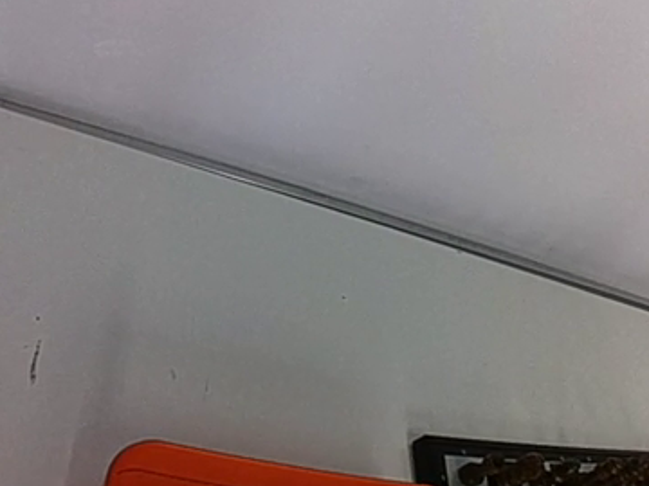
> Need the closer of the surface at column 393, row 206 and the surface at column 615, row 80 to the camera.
The surface at column 615, row 80
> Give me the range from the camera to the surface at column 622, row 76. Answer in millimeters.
435 millimeters
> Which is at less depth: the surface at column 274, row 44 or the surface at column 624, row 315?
The surface at column 274, row 44
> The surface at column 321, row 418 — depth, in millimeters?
377 millimeters
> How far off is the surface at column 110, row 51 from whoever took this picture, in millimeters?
412 millimeters
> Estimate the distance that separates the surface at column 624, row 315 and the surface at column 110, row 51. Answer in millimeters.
562 millimeters
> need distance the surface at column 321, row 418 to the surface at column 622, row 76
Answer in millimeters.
346 millimeters
